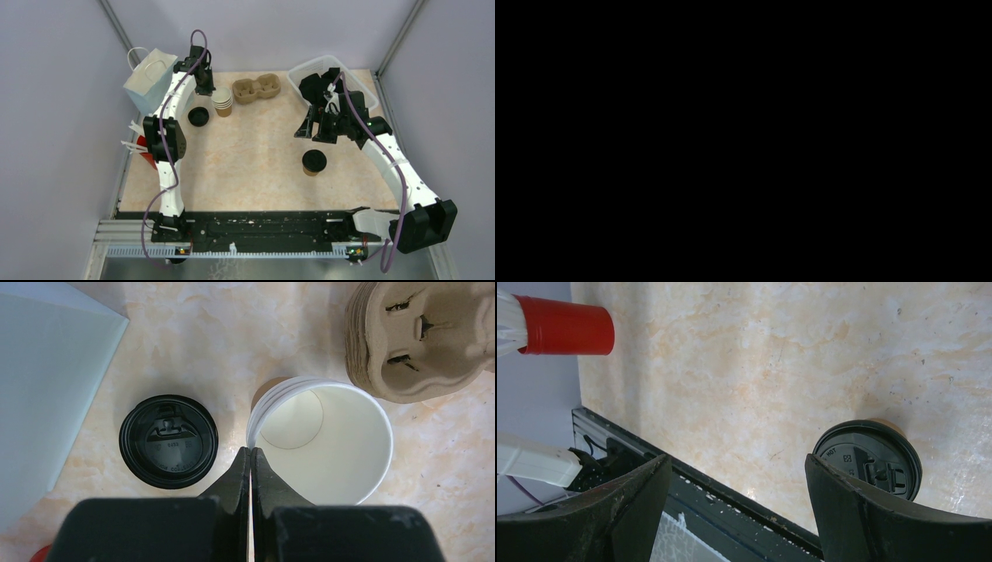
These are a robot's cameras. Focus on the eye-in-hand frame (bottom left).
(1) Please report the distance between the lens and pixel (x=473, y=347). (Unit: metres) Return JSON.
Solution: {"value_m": 0.201}
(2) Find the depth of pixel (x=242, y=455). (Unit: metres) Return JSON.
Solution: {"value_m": 0.128}
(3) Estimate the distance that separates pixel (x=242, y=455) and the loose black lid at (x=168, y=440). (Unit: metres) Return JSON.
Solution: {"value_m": 0.147}
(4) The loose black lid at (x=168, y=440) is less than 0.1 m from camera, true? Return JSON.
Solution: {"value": false}
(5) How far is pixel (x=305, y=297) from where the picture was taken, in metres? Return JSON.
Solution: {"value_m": 0.244}
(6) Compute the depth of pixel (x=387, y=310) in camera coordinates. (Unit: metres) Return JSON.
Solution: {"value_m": 0.219}
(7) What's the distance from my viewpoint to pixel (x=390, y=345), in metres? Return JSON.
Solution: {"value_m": 0.228}
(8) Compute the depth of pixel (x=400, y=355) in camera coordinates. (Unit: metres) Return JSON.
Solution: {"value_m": 0.230}
